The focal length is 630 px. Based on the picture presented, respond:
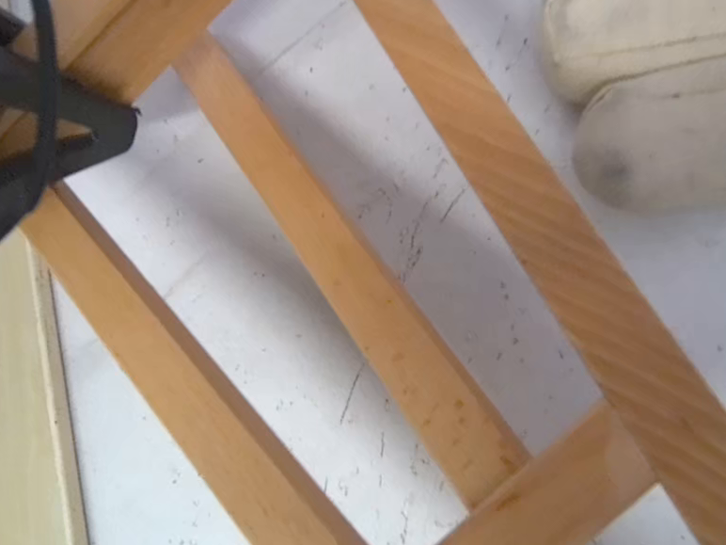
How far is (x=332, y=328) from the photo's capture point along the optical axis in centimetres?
22.9

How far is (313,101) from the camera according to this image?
0.826 ft

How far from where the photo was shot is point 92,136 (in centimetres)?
22.4

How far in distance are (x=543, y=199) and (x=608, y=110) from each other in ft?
0.181

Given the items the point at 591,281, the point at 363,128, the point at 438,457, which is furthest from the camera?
the point at 363,128

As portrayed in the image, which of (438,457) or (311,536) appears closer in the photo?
(311,536)

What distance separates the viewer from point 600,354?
0.471 ft

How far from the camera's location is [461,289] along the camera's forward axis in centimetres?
21.4

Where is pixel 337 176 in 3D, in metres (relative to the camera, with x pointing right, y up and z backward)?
(-0.010, 0.034, -0.241)

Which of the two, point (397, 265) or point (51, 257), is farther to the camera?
point (397, 265)

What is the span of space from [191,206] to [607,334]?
0.587 ft

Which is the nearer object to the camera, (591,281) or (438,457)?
(591,281)

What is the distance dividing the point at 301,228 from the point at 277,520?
89 mm

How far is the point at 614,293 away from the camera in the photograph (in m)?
0.145

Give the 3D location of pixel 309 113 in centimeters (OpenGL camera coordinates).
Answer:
(-2.1, 5.9, -25.1)

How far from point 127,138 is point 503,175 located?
144mm

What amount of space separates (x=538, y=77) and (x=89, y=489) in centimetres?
22.8

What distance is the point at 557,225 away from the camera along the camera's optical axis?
153 millimetres

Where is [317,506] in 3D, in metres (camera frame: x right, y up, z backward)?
(-0.012, -0.056, -0.162)

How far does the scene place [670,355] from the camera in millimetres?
139

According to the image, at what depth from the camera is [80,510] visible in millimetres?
255

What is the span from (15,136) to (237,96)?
75 mm

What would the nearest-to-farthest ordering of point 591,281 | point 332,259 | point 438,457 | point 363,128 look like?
point 591,281 → point 438,457 → point 332,259 → point 363,128
